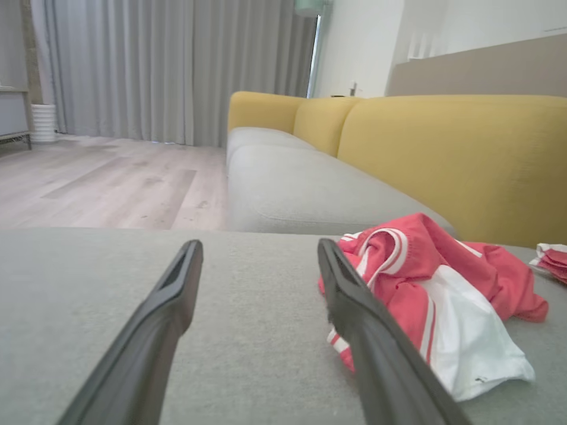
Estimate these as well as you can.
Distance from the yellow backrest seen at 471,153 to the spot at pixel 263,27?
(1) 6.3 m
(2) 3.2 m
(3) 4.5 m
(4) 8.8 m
2

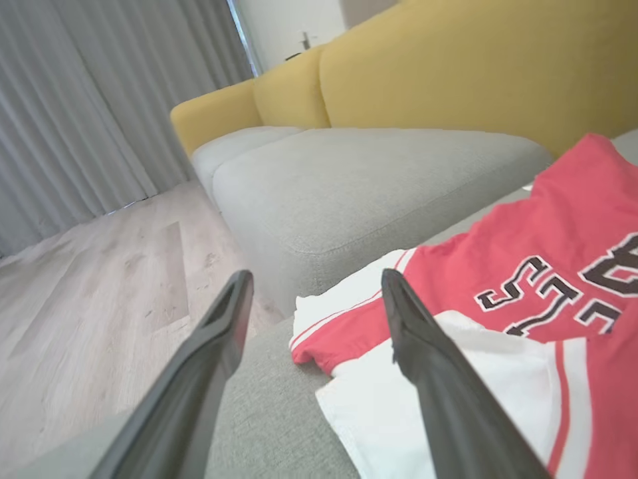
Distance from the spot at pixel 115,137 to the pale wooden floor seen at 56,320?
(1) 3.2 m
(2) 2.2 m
2

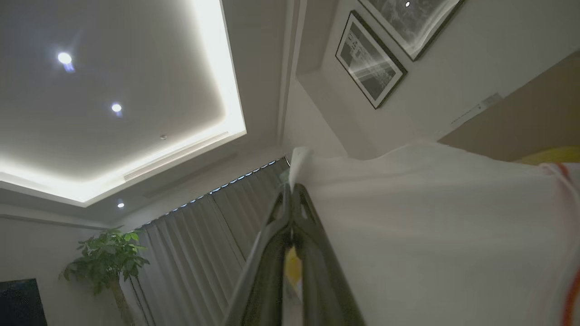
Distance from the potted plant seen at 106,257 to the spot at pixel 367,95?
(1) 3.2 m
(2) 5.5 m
1

